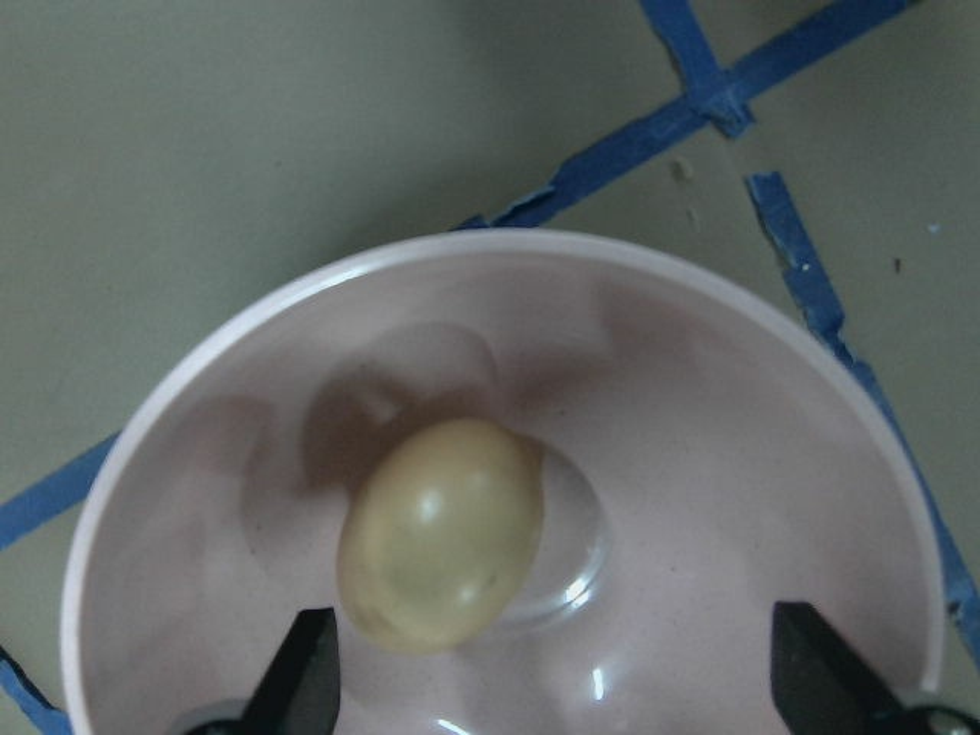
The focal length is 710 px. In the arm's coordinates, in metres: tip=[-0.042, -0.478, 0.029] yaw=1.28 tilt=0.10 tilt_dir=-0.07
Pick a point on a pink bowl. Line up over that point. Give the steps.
Pink bowl: at (735, 307)
Spot straight below the gripper: (540, 575)
Offset right in the image ≈ 0.040 m
Offset up in the image ≈ 0.072 m
Image right, in the arm's axes = (cos(yaw), sin(yaw)) = (cos(1.28), sin(1.28)) = (0.287, 0.958)
Image up, in the arm's axes = (-sin(yaw), cos(yaw)) = (-0.958, 0.287)
Move = offset right × image right + offset up × image up = 0.040 × (0.287, 0.958) + 0.072 × (-0.958, 0.287) = (-0.057, 0.059) m
New position = tip + move = (-0.042, -0.478) + (-0.057, 0.059) = (-0.099, -0.419) m
Length of the move = √((-0.057)² + 0.059²) = 0.082 m
Lined up already (within 0.02 m)? 0.082 ≥ 0.02, so no
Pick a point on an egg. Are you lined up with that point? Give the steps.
Egg: at (440, 533)
Spot straight below the gripper: (540, 575)
Offset right in the image ≈ -0.023 m
Offset up in the image ≈ 0.022 m
Image right, in the arm's axes = (cos(yaw), sin(yaw)) = (cos(1.28), sin(1.28)) = (0.287, 0.958)
Image up, in the arm's axes = (-sin(yaw), cos(yaw)) = (-0.958, 0.287)
Move = offset right × image right + offset up × image up = -0.023 × (0.287, 0.958) + 0.022 × (-0.958, 0.287) = (-0.028, -0.016) m
New position = tip + move = (-0.042, -0.478) + (-0.028, -0.016) = (-0.070, -0.494) m
Length of the move = √((-0.028)² + (-0.016)²) = 0.032 m
Lined up (within 0.02 m)? 0.032 ≥ 0.02, so no
